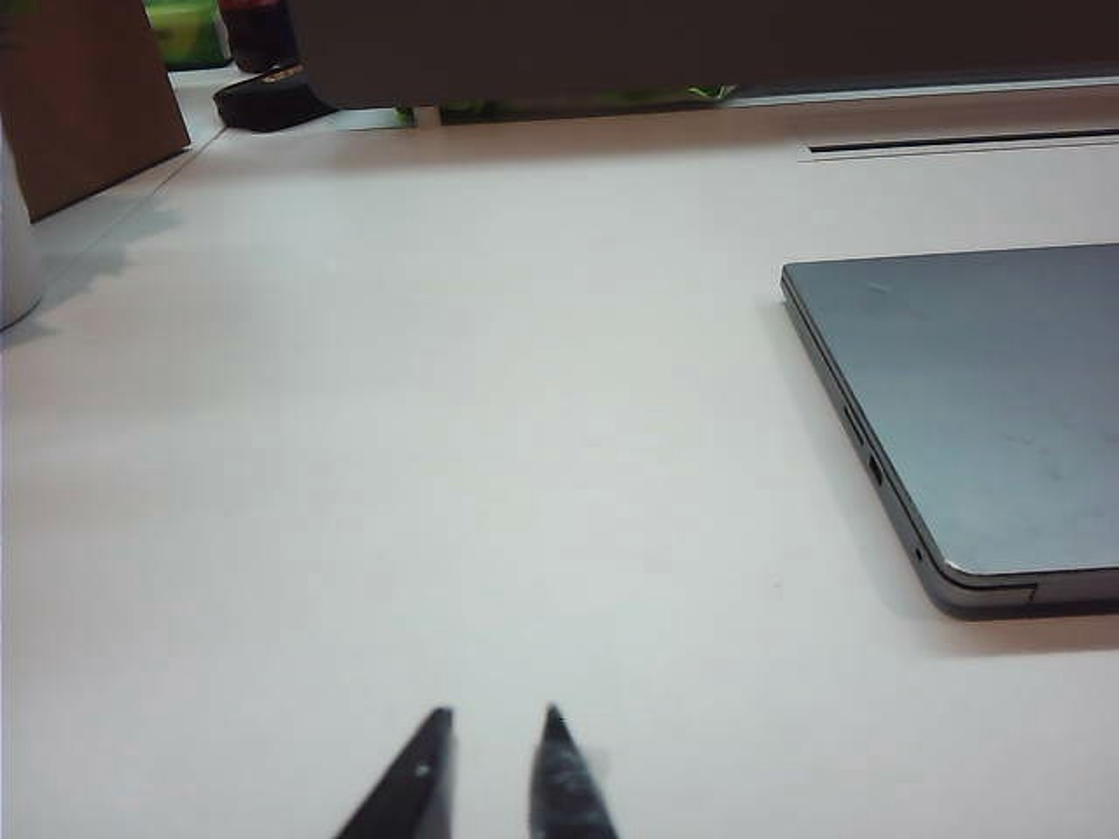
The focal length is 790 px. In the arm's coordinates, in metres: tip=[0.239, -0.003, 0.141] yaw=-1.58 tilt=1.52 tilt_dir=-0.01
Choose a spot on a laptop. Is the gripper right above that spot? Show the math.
Laptop: pixel (997, 401)
Spot straight below the gripper: below the picture
Error right in the picture ~ 0.169 m
Error up in the picture ~ 0.214 m
Picture right, in the arm's axes = (cos(yaw), sin(yaw)) = (cos(-1.58), sin(-1.58)) = (-0.009, -1.000)
Picture up, in the arm's axes = (-sin(yaw), cos(yaw)) = (1.000, -0.009)
Move = error right * picture right + error up * picture up = 0.169 * (-0.009, -1.000) + 0.214 * (1.000, -0.009) = (0.212, -0.171) m
Goal = tip + move = (0.239, -0.003) + (0.212, -0.171) = (0.451, -0.174) m
Distance to move = sqrt(0.212**2 + (-0.171)**2) = 0.272 m
Lined up (within 0.02 m)? 0.272 >= 0.02, so no
